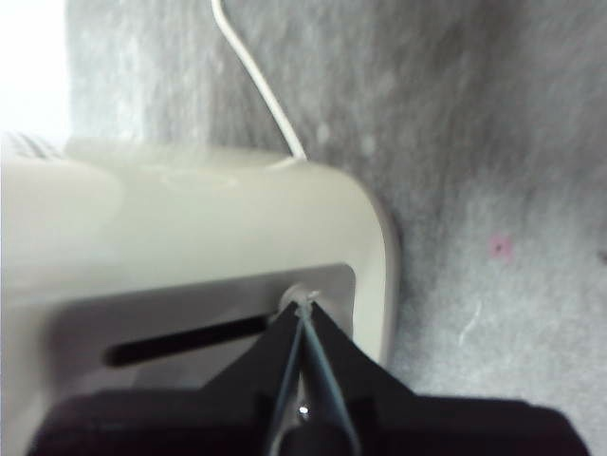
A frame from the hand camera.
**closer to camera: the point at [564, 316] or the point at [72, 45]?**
The point at [564, 316]

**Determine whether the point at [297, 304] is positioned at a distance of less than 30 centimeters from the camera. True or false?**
True

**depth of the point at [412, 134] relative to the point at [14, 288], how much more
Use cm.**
9.8 centimeters

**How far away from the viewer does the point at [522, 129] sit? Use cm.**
16.6 centimeters

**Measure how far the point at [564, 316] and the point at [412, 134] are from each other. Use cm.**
10.2 centimeters

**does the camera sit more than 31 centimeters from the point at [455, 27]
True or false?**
False

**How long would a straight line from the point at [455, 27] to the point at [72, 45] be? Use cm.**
90.2 centimeters

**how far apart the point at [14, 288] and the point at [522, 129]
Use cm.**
17.5 centimeters

